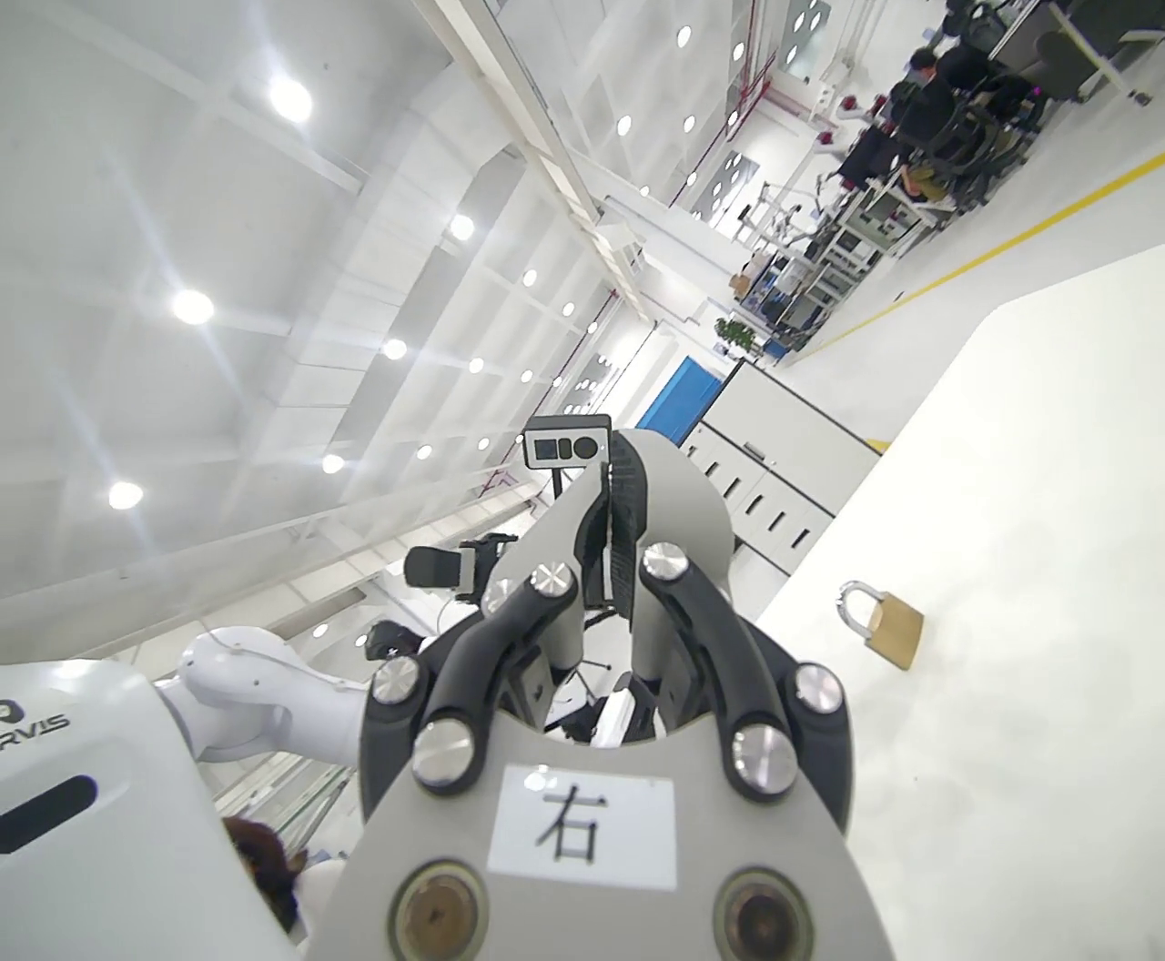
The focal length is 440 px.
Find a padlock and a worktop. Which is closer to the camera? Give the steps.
Padlock: pixel (882, 618), depth ≈ 30.6 cm
Worktop: pixel (1018, 581), depth ≈ 25.5 cm
Compare the depths: 25.5 < 30.6
Answer: worktop
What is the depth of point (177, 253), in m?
2.636
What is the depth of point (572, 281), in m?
6.664
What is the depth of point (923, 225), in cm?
481.8
